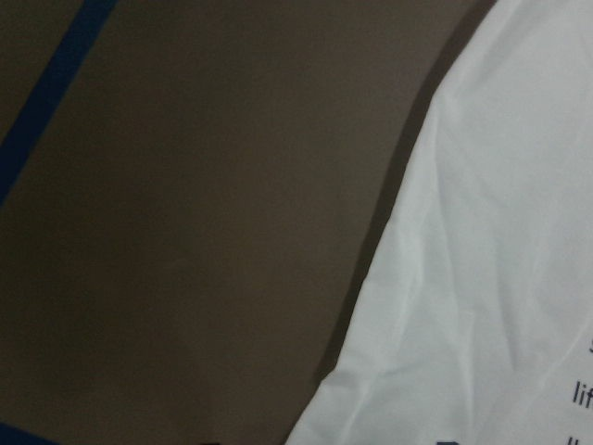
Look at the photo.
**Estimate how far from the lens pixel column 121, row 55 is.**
16.0 cm.

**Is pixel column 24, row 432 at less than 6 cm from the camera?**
No.

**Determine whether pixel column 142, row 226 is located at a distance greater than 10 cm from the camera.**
Yes.

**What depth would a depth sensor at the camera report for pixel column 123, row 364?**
15.4 cm.

